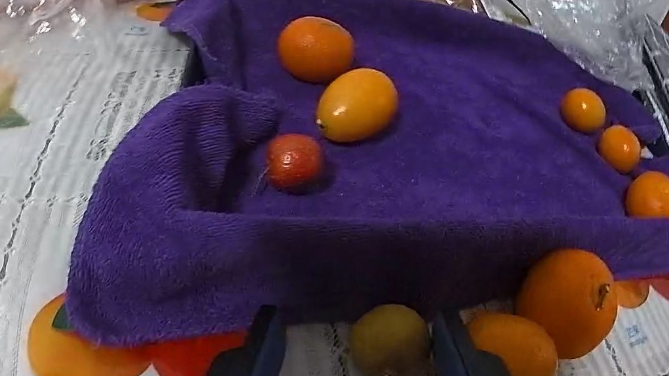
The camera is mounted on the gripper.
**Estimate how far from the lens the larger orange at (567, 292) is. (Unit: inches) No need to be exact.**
5 in

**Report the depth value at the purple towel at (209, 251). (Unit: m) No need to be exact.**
0.10 m

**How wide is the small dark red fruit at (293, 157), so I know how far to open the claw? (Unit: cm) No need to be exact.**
2 cm

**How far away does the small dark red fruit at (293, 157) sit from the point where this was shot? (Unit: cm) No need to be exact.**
15 cm

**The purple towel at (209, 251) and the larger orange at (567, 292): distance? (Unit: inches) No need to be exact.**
4 in

